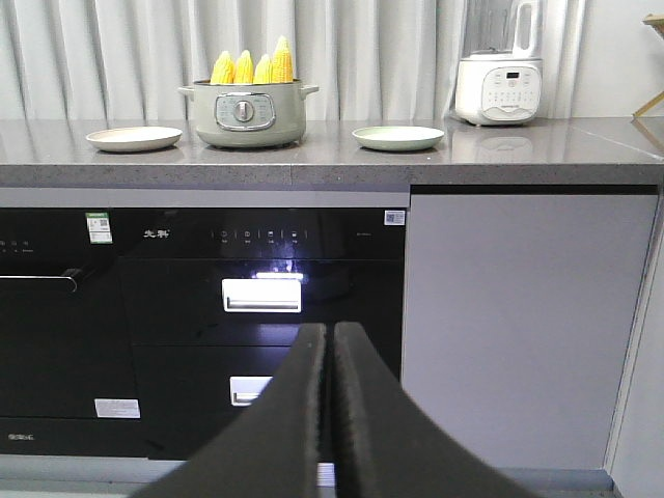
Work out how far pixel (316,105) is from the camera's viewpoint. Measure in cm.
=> 156.1 cm.
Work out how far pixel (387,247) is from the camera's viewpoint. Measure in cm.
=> 102.9 cm.
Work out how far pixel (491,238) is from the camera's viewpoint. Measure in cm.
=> 100.9 cm.
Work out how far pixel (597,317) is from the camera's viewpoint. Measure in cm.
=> 105.9 cm.
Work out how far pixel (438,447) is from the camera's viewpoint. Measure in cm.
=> 7.1 cm.
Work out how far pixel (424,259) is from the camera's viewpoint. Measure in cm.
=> 103.3 cm.
